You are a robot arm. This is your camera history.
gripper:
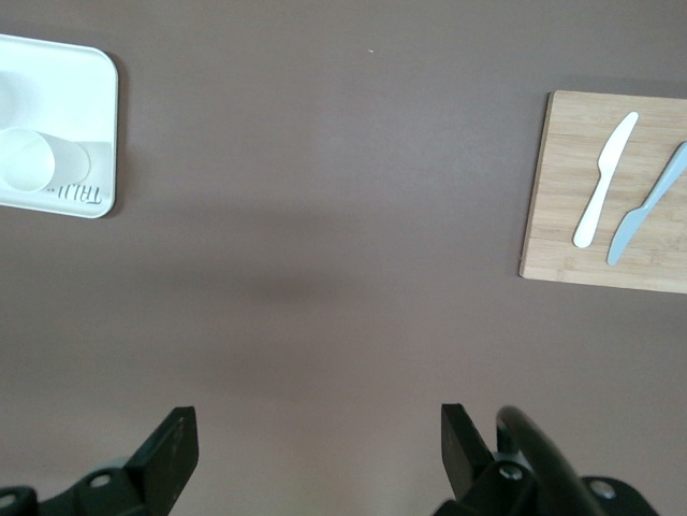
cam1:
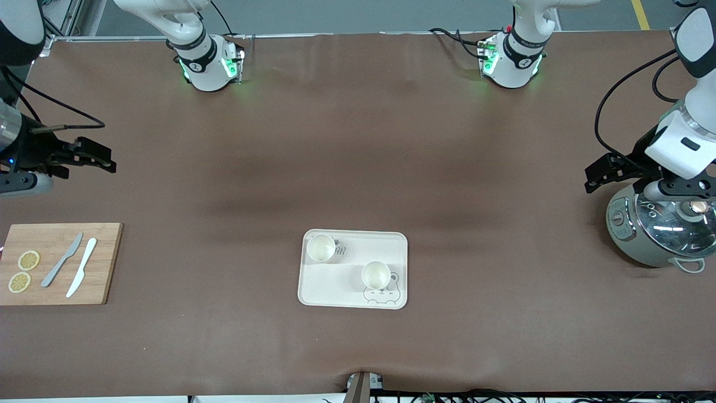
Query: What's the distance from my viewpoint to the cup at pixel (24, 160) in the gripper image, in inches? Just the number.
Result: 20.5
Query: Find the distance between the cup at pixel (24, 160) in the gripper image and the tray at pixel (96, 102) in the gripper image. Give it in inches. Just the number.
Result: 4.5
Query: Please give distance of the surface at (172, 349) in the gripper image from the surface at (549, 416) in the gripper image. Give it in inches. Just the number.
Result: 22.2
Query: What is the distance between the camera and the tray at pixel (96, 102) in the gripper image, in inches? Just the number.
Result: 21.5
